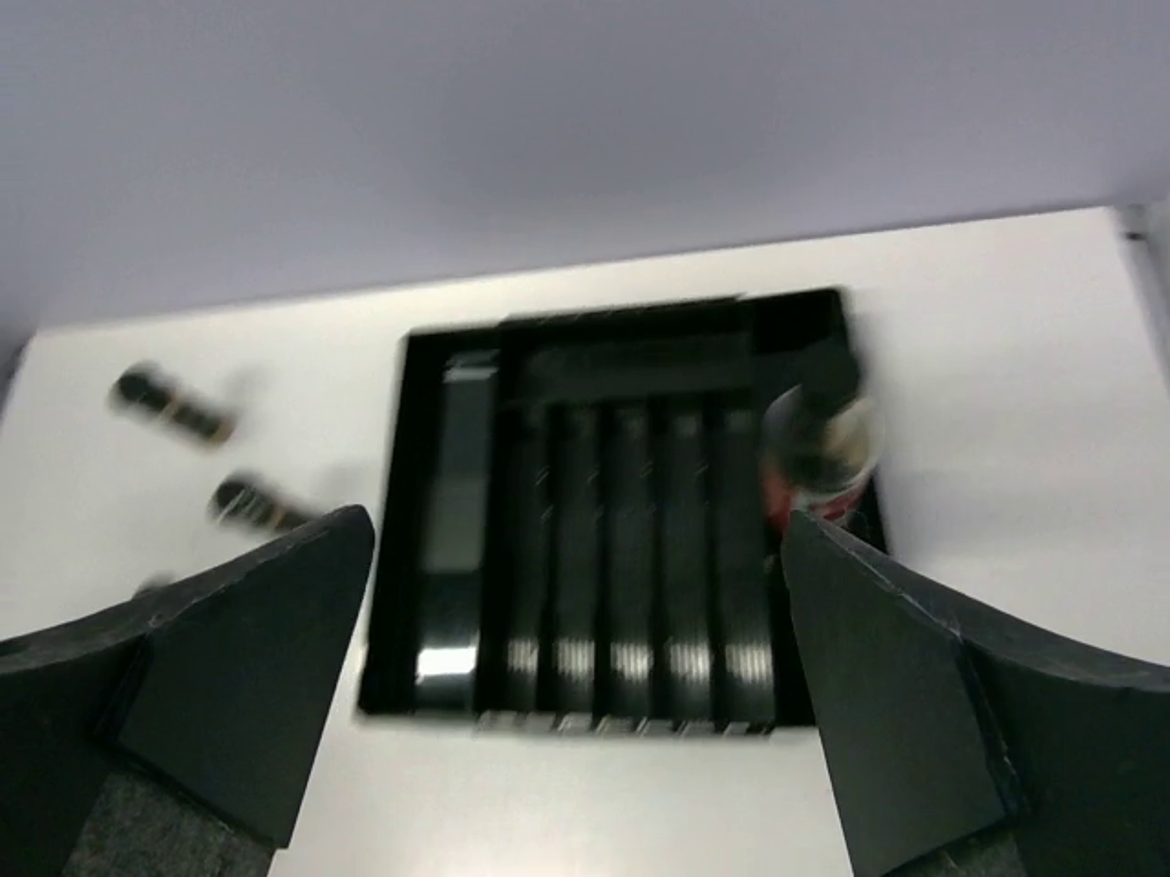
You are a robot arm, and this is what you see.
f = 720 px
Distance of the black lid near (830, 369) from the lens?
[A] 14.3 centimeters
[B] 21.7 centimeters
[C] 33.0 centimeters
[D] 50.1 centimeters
[C]
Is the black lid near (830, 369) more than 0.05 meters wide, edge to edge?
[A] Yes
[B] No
[B]
